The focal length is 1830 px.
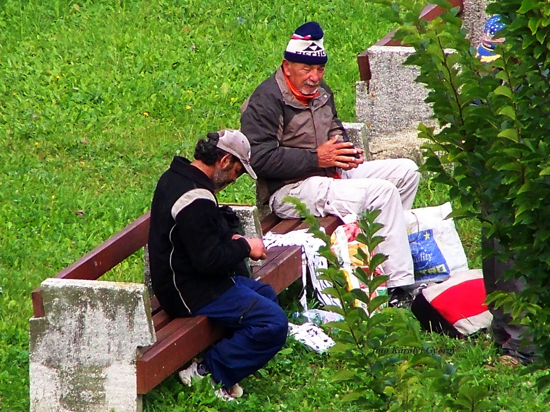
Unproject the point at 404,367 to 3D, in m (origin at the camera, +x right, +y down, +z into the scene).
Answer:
(0.31, 0.39, 4.44)

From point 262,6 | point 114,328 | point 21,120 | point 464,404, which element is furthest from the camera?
point 262,6

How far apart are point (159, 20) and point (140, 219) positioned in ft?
35.2

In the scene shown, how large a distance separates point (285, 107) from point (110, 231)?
252 cm

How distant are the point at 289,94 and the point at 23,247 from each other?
8.10ft

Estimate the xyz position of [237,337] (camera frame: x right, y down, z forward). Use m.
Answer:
(-0.18, 0.64, 8.90)

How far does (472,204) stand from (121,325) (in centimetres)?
420

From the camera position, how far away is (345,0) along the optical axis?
835 inches

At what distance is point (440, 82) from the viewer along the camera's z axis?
13.7 ft

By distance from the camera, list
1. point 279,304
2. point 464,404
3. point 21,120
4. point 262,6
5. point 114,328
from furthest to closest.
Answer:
point 262,6
point 21,120
point 279,304
point 114,328
point 464,404

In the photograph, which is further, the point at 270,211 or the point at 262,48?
the point at 262,48

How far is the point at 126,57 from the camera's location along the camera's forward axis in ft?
61.7

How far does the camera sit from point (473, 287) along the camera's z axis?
10320mm

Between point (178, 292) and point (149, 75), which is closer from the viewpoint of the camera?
point (178, 292)

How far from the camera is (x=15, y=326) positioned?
34.5 feet

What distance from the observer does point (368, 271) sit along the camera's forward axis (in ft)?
15.0

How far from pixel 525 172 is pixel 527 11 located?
368 mm

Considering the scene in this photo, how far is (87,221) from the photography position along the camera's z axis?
44.4 ft

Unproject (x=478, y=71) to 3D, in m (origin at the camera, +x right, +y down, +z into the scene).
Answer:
(0.48, -0.31, 4.25)

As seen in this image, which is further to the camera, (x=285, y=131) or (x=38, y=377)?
(x=285, y=131)

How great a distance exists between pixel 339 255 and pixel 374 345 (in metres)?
6.06

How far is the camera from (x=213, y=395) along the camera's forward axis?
8875 mm

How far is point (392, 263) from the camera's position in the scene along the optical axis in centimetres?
1085
